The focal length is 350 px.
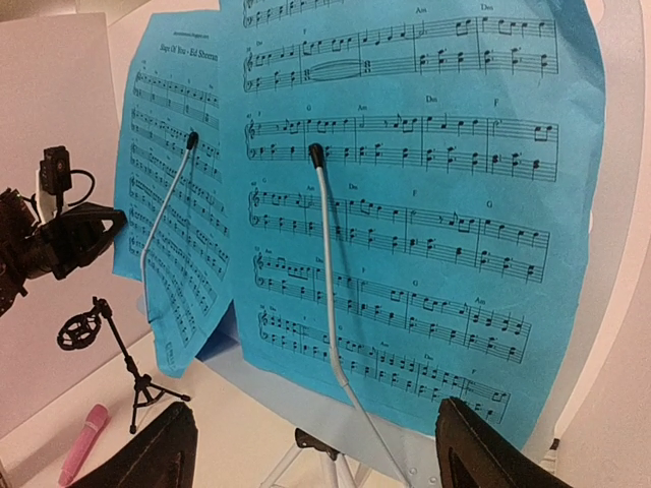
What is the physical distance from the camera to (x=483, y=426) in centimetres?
7.3

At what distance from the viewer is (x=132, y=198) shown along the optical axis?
0.328m

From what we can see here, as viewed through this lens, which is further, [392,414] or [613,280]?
[392,414]

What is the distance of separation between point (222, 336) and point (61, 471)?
70.3 centimetres

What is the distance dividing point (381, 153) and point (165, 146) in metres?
0.199

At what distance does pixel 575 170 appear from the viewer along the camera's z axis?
105mm

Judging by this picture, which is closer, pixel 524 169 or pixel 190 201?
pixel 524 169

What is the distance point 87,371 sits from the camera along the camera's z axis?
0.821 m

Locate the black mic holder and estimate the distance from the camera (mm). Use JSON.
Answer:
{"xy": [129, 364], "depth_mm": 661}

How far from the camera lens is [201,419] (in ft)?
2.292

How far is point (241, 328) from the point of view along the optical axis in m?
0.255

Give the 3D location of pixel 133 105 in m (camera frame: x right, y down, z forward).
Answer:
(-0.176, -0.133, 0.284)

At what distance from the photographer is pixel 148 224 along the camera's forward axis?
0.323 meters

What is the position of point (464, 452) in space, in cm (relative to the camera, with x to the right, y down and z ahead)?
(3.7, 5.3, 7.3)

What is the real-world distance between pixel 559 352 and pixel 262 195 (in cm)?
18.0

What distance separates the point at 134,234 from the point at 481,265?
33.7cm

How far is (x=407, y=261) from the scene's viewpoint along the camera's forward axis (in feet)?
0.526

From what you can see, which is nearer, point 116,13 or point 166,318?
point 166,318

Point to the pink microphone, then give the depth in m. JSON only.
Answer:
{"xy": [82, 442], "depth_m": 0.580}
